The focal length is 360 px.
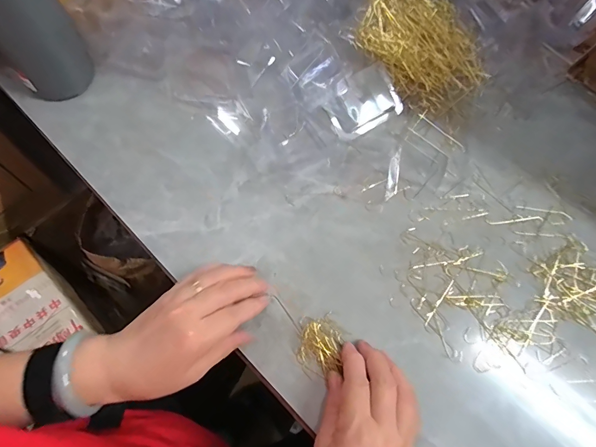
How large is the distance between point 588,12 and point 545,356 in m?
0.406

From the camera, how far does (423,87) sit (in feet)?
1.444

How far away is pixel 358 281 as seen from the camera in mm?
367

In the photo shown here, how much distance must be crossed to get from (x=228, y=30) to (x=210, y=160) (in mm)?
184

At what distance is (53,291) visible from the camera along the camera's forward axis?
62.2cm

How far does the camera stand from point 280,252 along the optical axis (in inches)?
14.74

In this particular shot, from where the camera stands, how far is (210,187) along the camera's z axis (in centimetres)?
40.6

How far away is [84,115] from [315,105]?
0.286m

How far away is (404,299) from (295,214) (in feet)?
0.462

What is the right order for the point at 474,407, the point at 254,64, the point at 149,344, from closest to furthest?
the point at 149,344 < the point at 474,407 < the point at 254,64

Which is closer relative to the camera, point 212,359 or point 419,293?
point 212,359

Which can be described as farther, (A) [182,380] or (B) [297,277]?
(B) [297,277]

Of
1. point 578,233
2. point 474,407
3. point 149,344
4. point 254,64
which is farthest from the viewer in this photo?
point 254,64

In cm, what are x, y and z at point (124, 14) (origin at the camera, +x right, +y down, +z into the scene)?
(-21.8, -26.2, 45.1)

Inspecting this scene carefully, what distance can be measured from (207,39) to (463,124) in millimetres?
347

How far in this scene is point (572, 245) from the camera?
15.61 inches

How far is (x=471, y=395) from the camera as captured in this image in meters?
0.330

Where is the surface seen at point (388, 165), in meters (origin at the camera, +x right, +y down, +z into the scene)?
(0.103, -0.066, 0.422)

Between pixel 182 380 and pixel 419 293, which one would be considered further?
pixel 419 293

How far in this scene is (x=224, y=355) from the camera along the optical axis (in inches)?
12.13

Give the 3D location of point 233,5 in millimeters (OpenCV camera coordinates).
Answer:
(-85, -282, 472)

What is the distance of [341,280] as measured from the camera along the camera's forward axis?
366mm

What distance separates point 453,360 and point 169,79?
45.1cm
